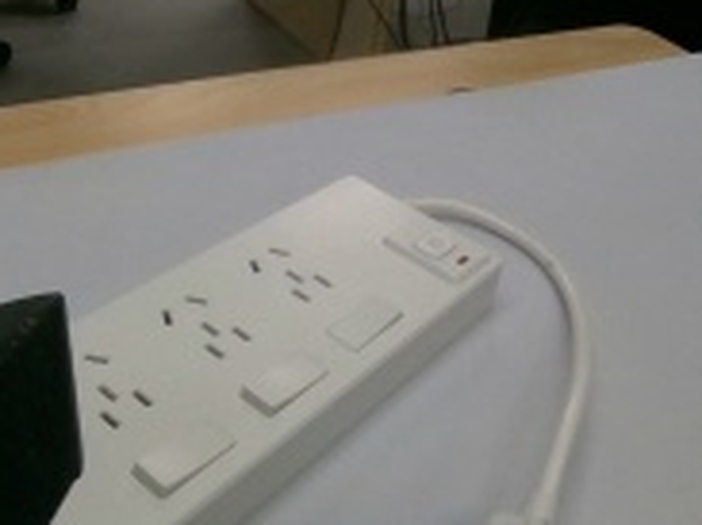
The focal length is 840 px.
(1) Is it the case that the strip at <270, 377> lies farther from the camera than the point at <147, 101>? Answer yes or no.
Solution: No
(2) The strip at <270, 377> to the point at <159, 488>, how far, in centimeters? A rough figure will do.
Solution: That's roughly 5 centimeters.
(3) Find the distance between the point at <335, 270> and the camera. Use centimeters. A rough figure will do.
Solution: It's about 33 centimeters away.
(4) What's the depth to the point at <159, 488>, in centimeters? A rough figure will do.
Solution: 23 centimeters or so.
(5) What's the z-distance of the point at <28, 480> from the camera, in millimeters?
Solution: It's roughly 85 millimeters from the lens.
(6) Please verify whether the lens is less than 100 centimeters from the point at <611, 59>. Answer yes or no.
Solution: Yes
